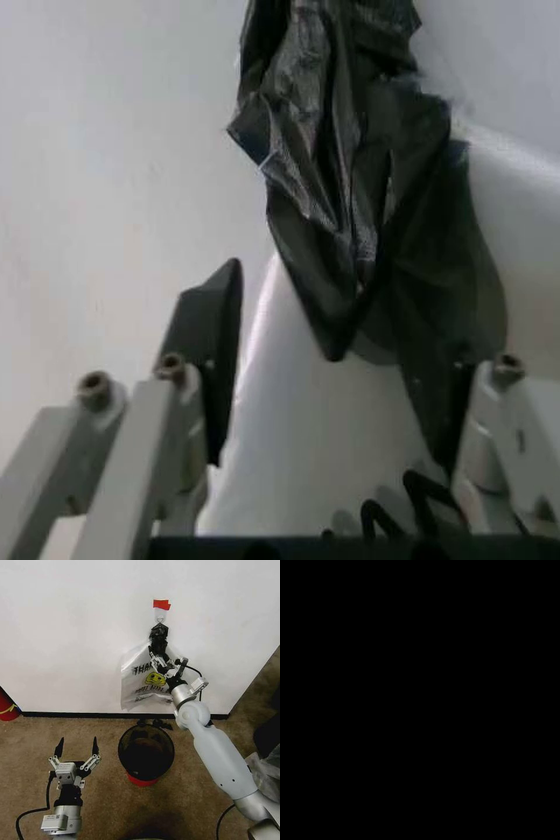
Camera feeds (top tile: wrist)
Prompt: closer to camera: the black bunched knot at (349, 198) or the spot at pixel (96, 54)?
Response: The black bunched knot at (349, 198).

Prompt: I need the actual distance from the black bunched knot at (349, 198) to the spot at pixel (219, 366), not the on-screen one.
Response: 4.9 centimeters.

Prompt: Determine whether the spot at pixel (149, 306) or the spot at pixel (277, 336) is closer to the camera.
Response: The spot at pixel (277, 336).

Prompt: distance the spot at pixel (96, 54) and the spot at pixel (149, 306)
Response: 11.5 centimeters.

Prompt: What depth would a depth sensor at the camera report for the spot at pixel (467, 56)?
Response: 12.9 centimeters.

